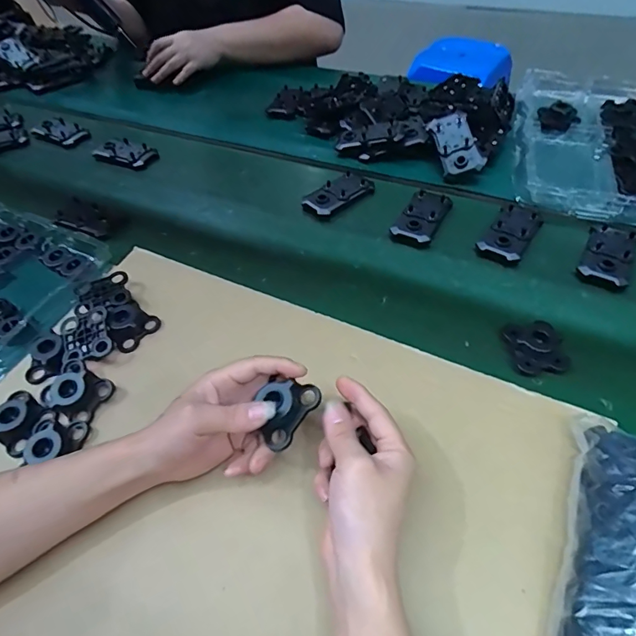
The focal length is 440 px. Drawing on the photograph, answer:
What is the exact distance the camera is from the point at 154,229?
621mm

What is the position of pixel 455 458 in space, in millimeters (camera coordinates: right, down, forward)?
(119, 122, 382)

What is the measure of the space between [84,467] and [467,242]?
47.9 cm

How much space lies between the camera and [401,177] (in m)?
0.65

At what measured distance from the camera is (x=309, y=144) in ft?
2.47

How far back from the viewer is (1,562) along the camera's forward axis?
1.083 feet

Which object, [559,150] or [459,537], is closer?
[459,537]

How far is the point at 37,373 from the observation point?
1.494 ft

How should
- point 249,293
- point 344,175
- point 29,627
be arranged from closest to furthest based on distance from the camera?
1. point 29,627
2. point 249,293
3. point 344,175

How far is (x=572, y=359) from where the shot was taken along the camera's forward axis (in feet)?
1.44

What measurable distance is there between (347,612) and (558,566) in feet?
0.54

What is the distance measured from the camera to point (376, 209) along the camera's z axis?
0.61m

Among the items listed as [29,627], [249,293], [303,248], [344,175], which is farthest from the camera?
[344,175]

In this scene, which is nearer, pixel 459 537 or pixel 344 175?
pixel 459 537

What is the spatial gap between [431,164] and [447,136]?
0.146 ft

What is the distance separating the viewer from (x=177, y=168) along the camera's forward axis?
28.55 inches

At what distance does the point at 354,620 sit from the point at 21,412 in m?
0.35

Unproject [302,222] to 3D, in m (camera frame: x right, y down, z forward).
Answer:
(-0.021, -0.132, 0.608)

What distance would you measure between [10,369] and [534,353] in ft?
1.79

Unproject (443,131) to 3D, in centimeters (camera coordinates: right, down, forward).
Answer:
(18.4, -27.4, 64.7)

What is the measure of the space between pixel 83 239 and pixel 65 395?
24.9 centimetres

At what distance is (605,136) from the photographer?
0.65 meters

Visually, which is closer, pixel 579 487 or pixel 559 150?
pixel 579 487
